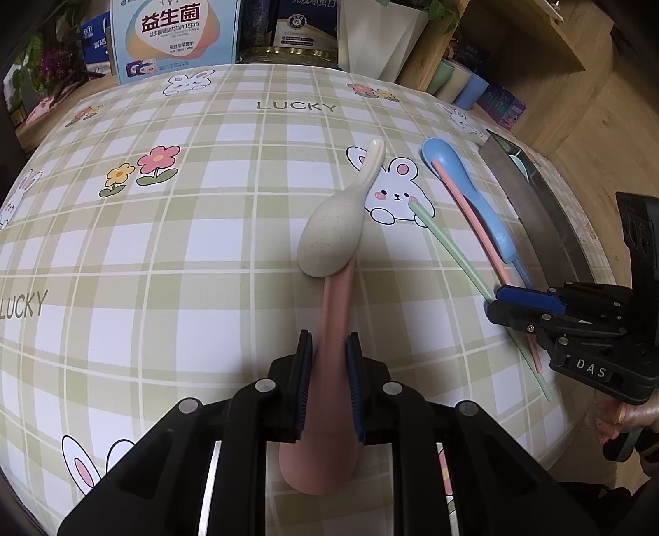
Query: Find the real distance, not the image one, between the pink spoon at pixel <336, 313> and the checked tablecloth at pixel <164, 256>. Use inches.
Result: The distance is about 4.3 inches.
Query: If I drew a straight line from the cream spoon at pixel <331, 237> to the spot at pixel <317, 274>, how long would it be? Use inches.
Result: About 0.9 inches.
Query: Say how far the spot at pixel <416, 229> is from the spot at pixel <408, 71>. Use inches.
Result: ~17.1 inches
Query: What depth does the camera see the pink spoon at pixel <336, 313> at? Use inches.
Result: I'd say 5.2 inches.
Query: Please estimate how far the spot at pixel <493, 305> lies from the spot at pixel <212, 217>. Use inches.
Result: Around 8.2 inches.
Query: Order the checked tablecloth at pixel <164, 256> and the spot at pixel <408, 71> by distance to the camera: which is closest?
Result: Going with the checked tablecloth at pixel <164, 256>.
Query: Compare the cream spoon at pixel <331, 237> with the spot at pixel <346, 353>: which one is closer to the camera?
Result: The spot at pixel <346, 353> is closer.
